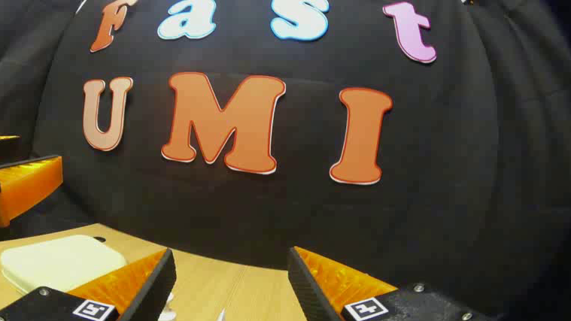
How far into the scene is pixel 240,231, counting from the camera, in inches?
roughly 27.5 in
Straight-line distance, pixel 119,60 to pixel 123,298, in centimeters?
roughly 91.0 cm
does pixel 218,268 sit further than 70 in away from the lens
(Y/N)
N
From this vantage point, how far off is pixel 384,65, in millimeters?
roughly 629 mm
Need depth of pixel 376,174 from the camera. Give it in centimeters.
roughly 65.8 cm
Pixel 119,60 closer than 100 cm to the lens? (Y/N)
Y
